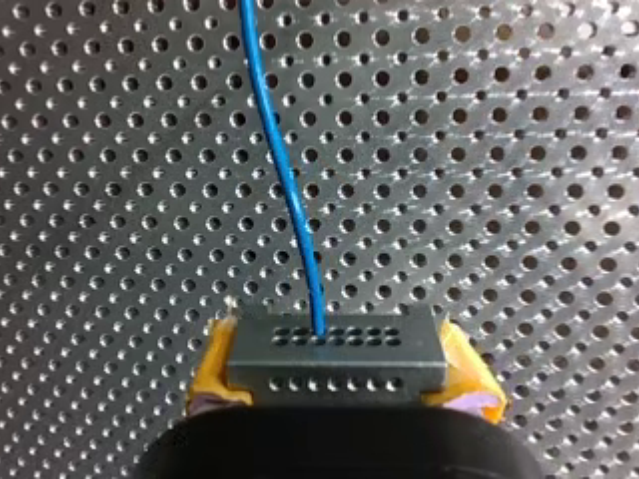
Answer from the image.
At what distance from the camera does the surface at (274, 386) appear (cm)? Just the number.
11.4

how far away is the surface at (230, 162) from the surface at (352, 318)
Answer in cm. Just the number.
23.6

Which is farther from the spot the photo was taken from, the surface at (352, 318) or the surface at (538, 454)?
surface at (538, 454)

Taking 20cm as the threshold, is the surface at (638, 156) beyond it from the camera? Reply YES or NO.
YES

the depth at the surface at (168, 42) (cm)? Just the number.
33.1

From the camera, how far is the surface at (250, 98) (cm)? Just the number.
33.1

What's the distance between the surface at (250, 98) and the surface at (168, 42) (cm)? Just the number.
5.3

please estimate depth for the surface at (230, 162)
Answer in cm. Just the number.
34.4

